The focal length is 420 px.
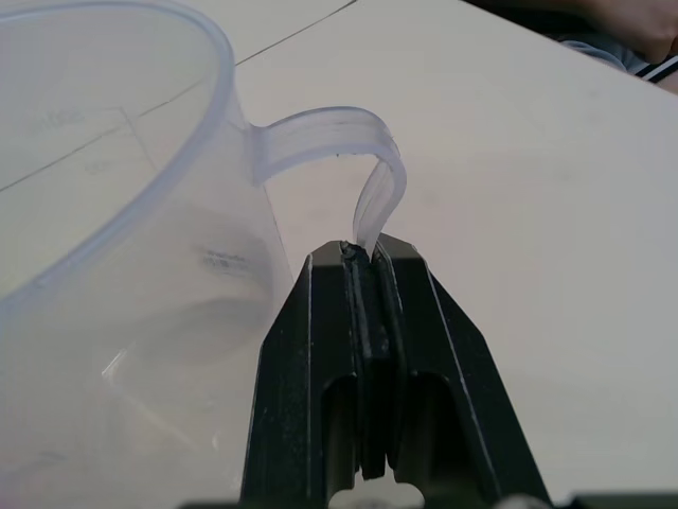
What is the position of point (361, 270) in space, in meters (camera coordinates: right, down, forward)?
(0.004, 0.003, 0.074)

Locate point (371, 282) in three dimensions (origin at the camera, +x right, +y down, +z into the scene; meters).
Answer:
(0.005, 0.005, 0.072)

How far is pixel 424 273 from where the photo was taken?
7.1 cm

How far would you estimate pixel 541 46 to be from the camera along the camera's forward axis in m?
0.27

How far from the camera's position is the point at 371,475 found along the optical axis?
66 millimetres

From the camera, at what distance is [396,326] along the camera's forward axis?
0.06m

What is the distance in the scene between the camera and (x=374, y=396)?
0.06 meters

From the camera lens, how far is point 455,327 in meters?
0.06

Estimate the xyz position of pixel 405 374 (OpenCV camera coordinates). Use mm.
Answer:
(9, 17, 59)

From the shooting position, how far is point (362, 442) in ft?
0.21

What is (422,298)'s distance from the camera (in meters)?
0.07

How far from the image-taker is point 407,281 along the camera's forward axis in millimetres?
69
